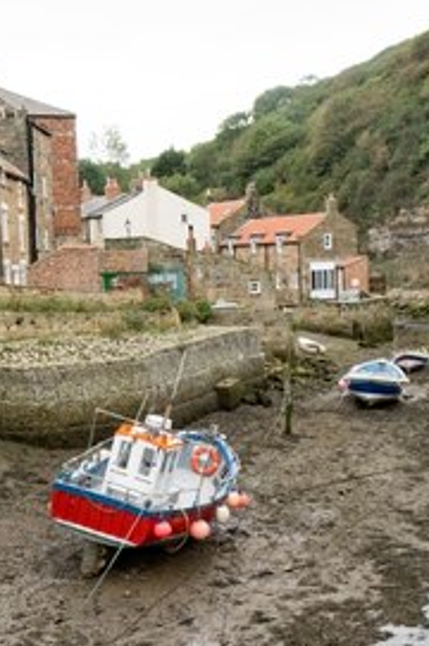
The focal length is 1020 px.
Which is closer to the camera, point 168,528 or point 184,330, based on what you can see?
point 168,528

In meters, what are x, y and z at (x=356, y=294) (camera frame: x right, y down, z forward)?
(8.71, -1.66, 63.32)

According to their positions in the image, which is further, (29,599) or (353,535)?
(353,535)

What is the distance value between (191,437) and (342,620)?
6266 mm

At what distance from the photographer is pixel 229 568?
17.0 m

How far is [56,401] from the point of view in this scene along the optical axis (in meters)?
24.4

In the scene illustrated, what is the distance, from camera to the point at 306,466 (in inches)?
966

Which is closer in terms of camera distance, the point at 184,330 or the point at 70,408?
the point at 70,408

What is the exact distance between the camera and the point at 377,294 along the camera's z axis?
69.5 m

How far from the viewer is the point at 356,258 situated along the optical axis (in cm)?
6416

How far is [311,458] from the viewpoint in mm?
25326

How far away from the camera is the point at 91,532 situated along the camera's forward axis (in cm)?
1647

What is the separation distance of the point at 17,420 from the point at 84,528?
26.5 feet

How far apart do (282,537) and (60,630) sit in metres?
5.76

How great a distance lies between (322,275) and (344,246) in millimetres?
2635

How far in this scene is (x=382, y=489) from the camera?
72.0ft

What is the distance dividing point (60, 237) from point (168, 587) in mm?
29970

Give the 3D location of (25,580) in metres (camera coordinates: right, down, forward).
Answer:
(-3.07, 4.17, 16.06)

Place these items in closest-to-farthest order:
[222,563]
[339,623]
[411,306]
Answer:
[339,623], [222,563], [411,306]

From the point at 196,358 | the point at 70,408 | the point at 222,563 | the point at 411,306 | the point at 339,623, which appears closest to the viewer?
the point at 339,623

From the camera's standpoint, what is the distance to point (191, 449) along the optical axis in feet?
60.8

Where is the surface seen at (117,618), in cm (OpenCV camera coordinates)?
(-143, 438, 1466)

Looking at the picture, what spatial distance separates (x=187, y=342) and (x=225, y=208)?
45.5 metres
